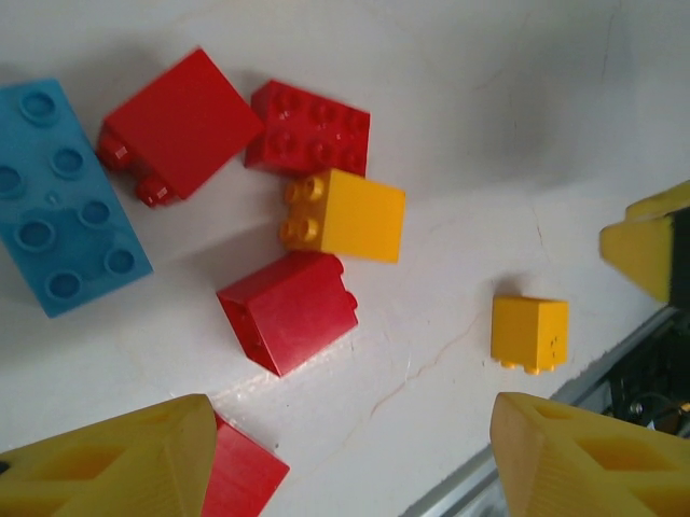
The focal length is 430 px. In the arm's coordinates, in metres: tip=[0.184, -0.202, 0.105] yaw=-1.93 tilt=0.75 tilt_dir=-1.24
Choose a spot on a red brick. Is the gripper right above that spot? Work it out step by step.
Red brick: at (239, 474)
Going straight down, the gripper lands at: (218, 347)
Error right in the image: about 0.002 m
Error up in the image: about -0.046 m
Image right, in the arm's axes = (cos(yaw), sin(yaw)) = (cos(-1.93), sin(-1.93)) = (-0.352, -0.936)
Image up, in the arm's axes = (-sin(yaw), cos(yaw)) = (0.936, -0.352)
Move = error right * image right + error up * image up = 0.002 * (-0.352, -0.936) + (-0.046) * (0.936, -0.352) = (-0.044, 0.014) m
Goal = tip + move = (0.184, -0.202) + (-0.044, 0.014) = (0.140, -0.188) m
Length of the move = sqrt((-0.044)^2 + 0.014^2) = 0.046 m
Lined up (within 0.02 m)? 0.046 >= 0.02, so no
